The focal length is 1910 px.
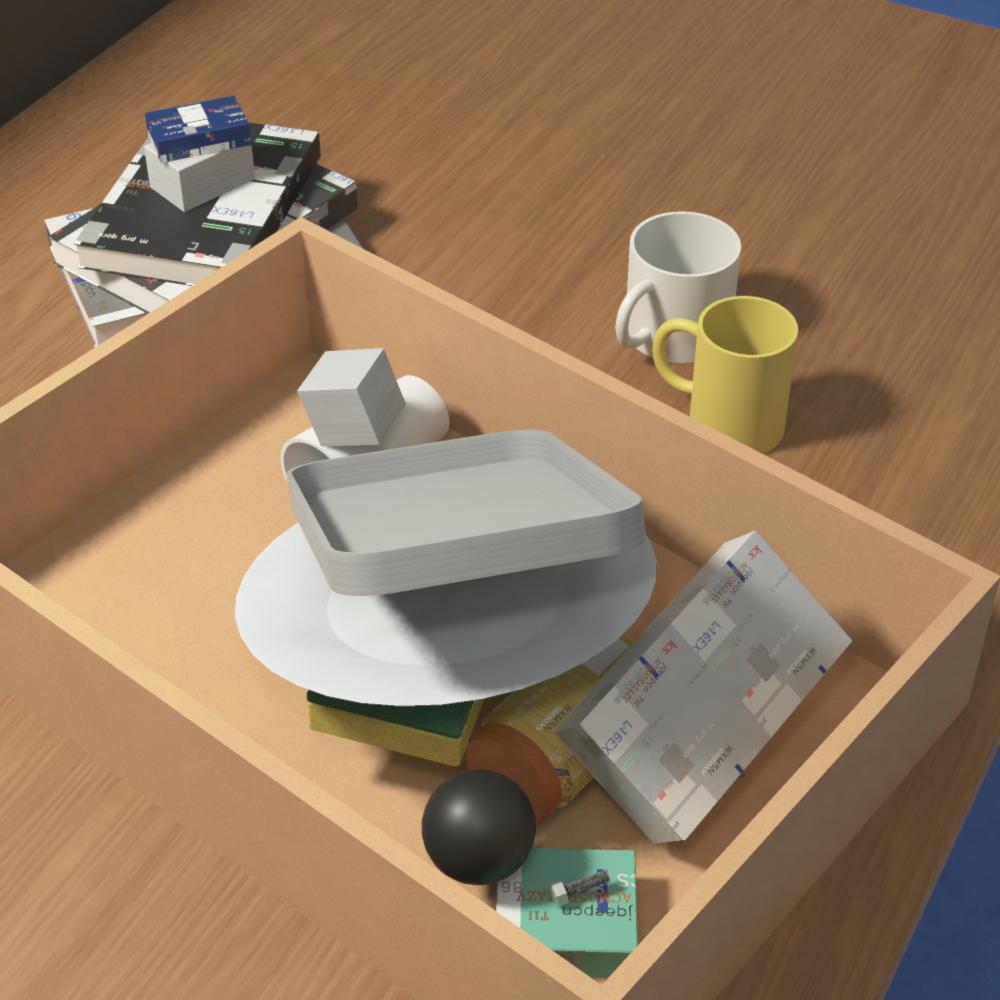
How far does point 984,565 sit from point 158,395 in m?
0.608

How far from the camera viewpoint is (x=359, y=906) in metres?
1.078

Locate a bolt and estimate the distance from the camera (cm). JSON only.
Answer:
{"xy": [577, 887], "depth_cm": 110.3}

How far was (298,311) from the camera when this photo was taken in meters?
1.486

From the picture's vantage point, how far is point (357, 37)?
1.888 m

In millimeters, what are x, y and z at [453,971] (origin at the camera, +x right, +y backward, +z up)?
(-25, -1042, -258)

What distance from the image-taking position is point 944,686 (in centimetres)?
118.9

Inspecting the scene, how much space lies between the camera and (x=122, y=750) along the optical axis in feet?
3.890

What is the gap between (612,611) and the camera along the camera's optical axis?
114.1 cm

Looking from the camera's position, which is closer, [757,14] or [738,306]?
[738,306]

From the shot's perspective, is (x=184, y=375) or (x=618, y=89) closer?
(x=184, y=375)

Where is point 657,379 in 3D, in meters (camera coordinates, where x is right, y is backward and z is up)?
(0.124, -1.502, 0.095)

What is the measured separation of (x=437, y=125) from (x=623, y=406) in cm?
56.3

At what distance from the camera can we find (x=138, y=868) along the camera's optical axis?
3.815 feet

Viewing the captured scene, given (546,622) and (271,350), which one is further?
(271,350)

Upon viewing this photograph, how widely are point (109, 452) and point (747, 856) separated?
59.5 cm

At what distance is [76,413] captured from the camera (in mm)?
1337

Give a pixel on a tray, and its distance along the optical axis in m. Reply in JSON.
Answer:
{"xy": [459, 506], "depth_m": 1.188}

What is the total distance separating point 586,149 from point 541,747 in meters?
0.761
